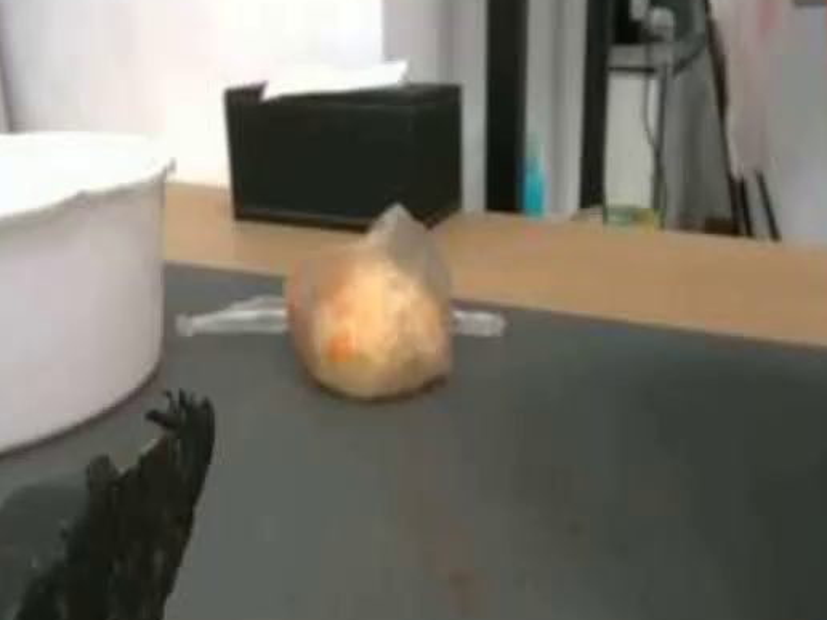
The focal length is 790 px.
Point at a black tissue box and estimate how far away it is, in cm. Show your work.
Pixel: (316, 159)
Opposite edges: (230, 157), (461, 155)
Apparent span = sqrt((461 - 230)^2 + (157 - 155)^2) = 231 px
Physical span: about 22.5 cm
Depth = focal length * physical span / apparent span = 790 * 22.5 / 231 = 76.9 cm
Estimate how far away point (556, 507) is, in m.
0.357
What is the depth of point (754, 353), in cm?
49.2
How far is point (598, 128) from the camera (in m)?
1.460
